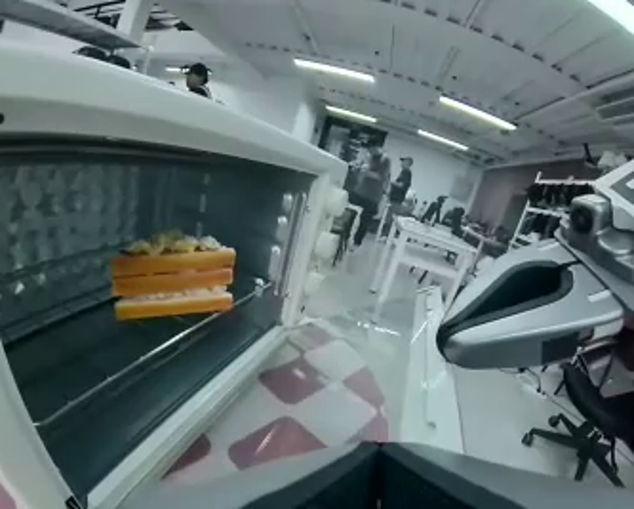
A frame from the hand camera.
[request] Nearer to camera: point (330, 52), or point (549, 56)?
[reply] point (549, 56)
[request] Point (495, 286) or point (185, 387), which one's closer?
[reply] point (495, 286)
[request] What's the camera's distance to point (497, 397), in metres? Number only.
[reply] 1.47
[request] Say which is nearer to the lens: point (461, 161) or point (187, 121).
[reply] point (187, 121)
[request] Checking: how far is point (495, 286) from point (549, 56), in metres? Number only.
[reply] 3.58
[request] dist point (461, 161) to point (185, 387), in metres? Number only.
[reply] 5.28
